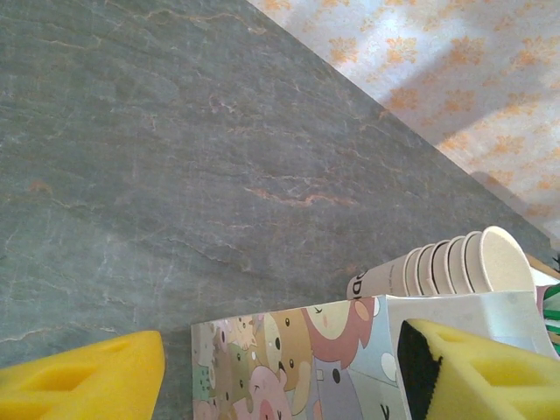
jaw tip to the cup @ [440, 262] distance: 296 millimetres
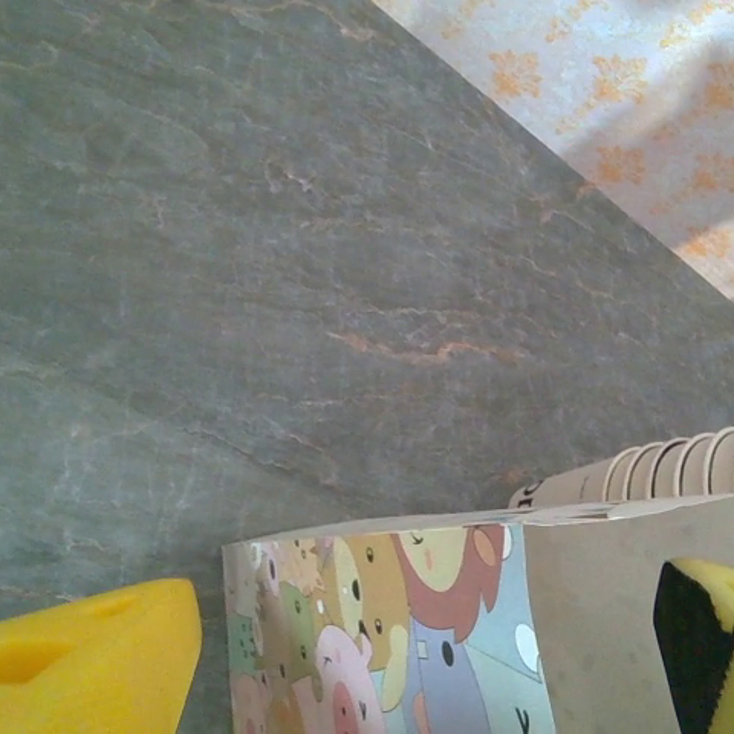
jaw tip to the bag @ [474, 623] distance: 55 millimetres
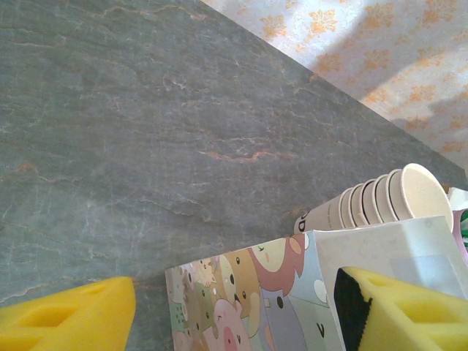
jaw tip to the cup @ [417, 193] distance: 300 millimetres
